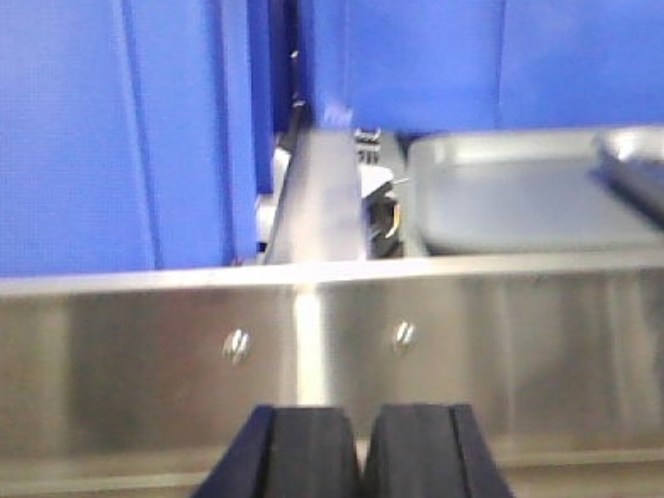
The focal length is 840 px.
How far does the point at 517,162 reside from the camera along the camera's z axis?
484 millimetres

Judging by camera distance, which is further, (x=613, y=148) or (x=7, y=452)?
(x=613, y=148)

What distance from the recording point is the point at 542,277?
0.276 metres

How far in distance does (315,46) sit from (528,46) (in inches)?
5.47

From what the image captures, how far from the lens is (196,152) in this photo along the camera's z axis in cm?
29.1

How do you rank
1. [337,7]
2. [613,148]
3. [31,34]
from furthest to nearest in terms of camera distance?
1. [337,7]
2. [613,148]
3. [31,34]

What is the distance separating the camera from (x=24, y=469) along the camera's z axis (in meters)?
0.302

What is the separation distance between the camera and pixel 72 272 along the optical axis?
0.298m

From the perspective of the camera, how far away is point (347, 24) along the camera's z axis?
0.535 meters

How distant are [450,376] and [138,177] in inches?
5.02

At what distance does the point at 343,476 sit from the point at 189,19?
8.26 inches

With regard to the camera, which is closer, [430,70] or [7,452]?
[7,452]

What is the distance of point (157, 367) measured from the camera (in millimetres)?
287

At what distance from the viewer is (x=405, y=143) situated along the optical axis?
527mm

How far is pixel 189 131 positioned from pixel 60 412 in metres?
0.106

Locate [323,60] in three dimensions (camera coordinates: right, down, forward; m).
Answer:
(-0.006, -0.120, 0.530)

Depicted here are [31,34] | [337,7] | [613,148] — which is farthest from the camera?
[337,7]

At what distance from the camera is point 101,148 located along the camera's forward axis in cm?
28.5

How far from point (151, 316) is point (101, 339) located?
0.063ft

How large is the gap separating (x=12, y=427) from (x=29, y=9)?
14.1 centimetres

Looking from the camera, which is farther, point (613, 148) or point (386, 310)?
point (613, 148)

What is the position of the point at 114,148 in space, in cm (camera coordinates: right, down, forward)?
(-7.4, -3.4, 28.5)

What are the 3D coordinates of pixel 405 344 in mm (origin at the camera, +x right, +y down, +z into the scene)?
(25, 32, 285)
